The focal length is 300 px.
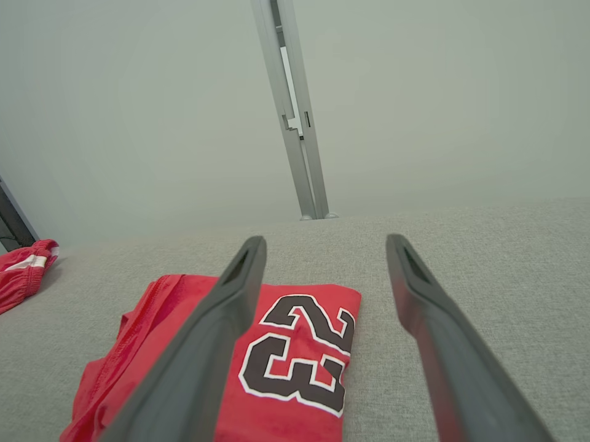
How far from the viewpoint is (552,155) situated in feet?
1.995

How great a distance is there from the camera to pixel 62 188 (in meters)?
0.964

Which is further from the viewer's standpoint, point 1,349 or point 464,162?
point 464,162

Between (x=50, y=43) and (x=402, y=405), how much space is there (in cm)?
104.0

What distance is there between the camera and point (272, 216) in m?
0.841

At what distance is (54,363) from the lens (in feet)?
1.018

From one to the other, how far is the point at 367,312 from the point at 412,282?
0.204m

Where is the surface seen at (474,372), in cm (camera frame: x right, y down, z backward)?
(3.7, 3.1, -5.9)

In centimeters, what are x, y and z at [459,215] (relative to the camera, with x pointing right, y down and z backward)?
(22.9, -0.8, -40.7)

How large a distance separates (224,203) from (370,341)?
2.228ft

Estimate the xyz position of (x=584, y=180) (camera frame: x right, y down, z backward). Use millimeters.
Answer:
(641, -89, -615)

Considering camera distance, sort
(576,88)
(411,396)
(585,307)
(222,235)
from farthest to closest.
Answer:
(576,88)
(222,235)
(585,307)
(411,396)

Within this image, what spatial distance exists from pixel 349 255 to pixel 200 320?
0.302 m

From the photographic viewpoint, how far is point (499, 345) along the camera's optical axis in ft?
0.713

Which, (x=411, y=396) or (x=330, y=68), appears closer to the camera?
(x=411, y=396)

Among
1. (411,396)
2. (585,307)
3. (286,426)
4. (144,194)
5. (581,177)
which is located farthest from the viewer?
(144,194)

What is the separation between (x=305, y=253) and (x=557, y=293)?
0.259 meters

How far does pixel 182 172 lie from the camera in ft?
2.758

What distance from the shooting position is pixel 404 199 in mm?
731

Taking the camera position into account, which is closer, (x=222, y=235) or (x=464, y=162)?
(x=222, y=235)

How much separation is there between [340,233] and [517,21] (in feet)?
1.752

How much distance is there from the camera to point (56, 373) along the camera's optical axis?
0.298 meters

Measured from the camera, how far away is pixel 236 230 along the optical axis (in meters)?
0.504
